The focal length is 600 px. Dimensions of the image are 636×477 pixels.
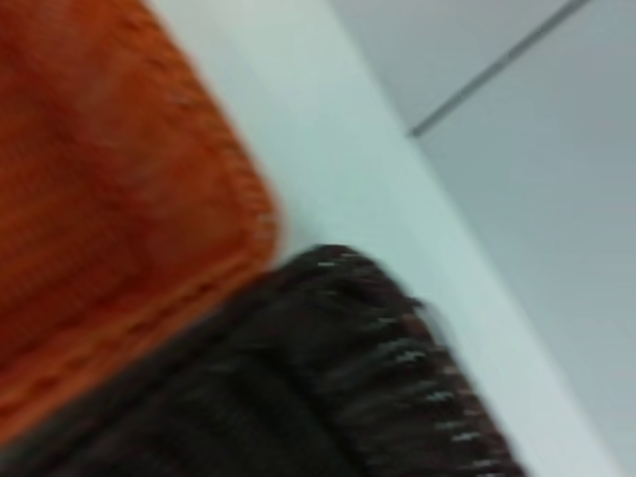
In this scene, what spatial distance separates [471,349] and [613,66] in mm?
204

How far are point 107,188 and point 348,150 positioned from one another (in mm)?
171

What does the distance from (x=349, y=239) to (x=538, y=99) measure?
148 mm

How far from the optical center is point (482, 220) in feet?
1.46

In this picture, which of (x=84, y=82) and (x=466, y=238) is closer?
(x=84, y=82)

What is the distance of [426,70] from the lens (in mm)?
425

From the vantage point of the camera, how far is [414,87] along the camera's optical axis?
17.21 inches

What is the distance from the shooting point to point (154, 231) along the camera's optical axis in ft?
1.06

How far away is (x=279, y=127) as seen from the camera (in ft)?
1.34

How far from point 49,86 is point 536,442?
1.275 ft

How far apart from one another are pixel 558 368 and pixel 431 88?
0.746 feet

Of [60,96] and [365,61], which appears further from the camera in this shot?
[365,61]

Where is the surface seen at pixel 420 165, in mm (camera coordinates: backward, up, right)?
(-455, 56, 73)

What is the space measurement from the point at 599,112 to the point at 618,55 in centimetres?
3.4

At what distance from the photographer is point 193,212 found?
11.83 inches

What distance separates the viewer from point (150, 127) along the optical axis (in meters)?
0.31

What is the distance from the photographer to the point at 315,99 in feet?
1.41

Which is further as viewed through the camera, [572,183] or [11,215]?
[572,183]

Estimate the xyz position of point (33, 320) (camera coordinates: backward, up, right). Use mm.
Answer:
(-297, -39, -142)

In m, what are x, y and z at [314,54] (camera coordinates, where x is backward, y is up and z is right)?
(-0.441, 0.136, -0.007)

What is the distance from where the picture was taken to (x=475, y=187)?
1.437ft
